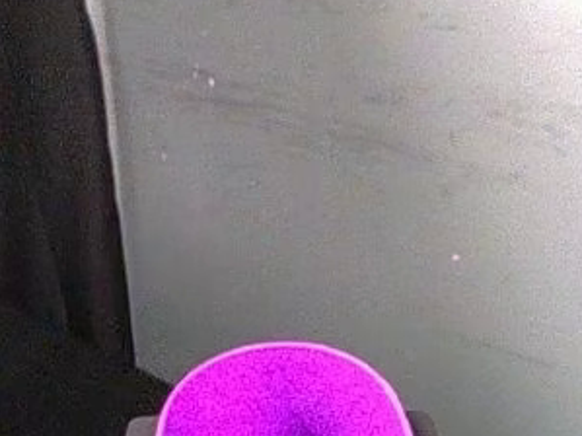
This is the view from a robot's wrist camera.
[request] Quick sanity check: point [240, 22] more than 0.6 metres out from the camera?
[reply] Yes
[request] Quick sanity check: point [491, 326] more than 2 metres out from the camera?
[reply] No
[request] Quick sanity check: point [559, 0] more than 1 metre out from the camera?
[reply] No
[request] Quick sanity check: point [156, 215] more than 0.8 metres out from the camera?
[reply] Yes
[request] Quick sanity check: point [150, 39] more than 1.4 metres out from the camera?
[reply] No
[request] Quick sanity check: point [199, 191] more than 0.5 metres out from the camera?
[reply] Yes
